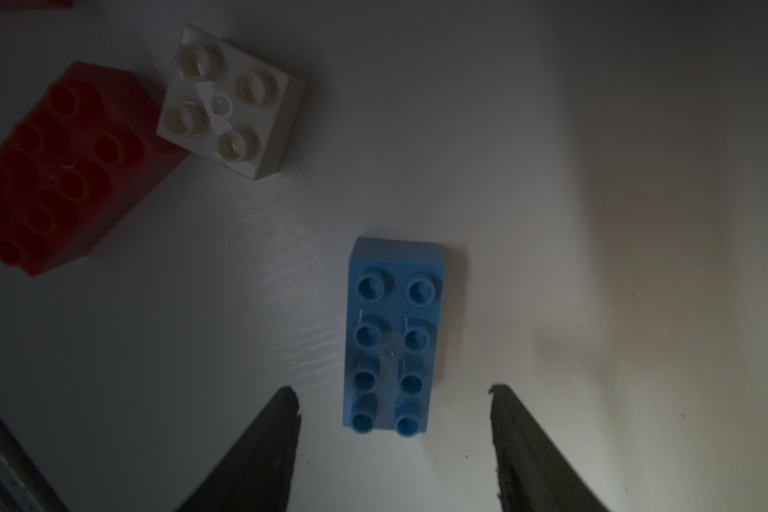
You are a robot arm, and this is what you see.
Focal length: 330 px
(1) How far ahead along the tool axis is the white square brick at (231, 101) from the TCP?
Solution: 39 millimeters
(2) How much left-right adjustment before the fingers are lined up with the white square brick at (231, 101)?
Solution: left: 46 millimeters
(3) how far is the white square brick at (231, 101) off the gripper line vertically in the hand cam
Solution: up: 74 millimeters
